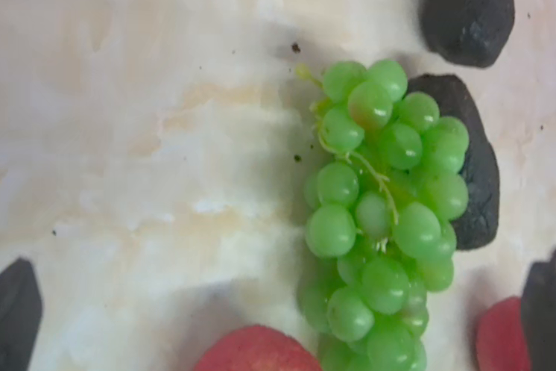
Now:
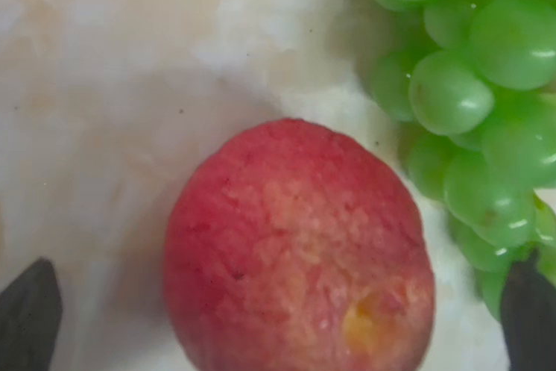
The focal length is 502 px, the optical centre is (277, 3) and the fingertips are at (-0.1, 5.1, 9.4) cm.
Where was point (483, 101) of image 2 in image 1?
[367, 320]
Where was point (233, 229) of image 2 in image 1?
out of view
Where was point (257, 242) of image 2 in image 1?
out of view
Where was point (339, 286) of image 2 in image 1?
out of view
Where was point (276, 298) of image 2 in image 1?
out of view
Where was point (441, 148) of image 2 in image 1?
[343, 352]
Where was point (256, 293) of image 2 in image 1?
out of view
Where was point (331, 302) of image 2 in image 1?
out of view
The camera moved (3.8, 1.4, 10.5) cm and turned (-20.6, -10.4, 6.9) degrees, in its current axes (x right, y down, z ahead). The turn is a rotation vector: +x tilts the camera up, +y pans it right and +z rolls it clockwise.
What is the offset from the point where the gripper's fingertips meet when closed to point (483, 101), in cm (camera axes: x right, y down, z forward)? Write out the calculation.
Same point in image 1: (367, 320)
Lens distortion: small
With the camera's turn undone = (367, 320) rotated by (20.6, 10.4, -6.9) degrees = (471, 100)
Disparity in x = 471 - 483 = -12 px
Pixels from centre = 471 - 277 = 194 px
Depth = (focal length · move right - pixels from centre · move ahead) / disparity = (502 · 3.8 - 194 · 10.5) / (-12) = (1907.6 - 2037) / (-12) = -129.4 / (-12) = 10.8 cm
Right of the camera = (x - centre x) · depth / focal length = (483 - 277) · 10.8 / 502 = 4.4 cm
Down from the camera = (y - centre y) · depth / focal length = (101 - 3) · 10.8 / 502 = 2.1 cm
Offset = (right, down, depth) - fingertips = (4.4, 2.1, 10.8) - (-0.1, 5.1, 9.4) = (4.5, -3.0, 1.4) cm
If I closed now, would that point be between the fingertips? no
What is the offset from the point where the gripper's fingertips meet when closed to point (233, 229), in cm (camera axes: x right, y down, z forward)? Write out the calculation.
Same point in image 1: out of view, so can't triangulate
Depth by eye ≈ 9.3 cm
Right of the camera ≈ -0.8 cm
Down from the camera ≈ 3.9 cm
Offset = (right, down, depth) - fingertips = (-0.8, 3.9, 9.3) - (-0.1, 5.1, 9.4) = (-0.7, -1.2, -0.1) cm
If I closed now, would that point be between the fingertips? maybe
